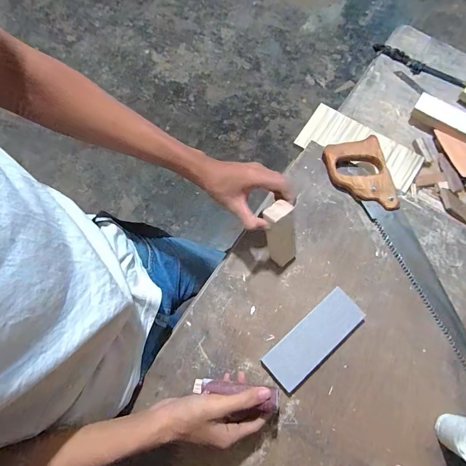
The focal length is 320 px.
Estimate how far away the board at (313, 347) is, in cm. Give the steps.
Edges: (274, 378), (352, 300)
Real size: about 17.4 cm
Size in the image = sqrt((352 - 274)^2 + (378 - 300)^2) = 110 px
Depth = focal length * real size / size in the image = 320 * 17.4 / 110 = 50.6 cm
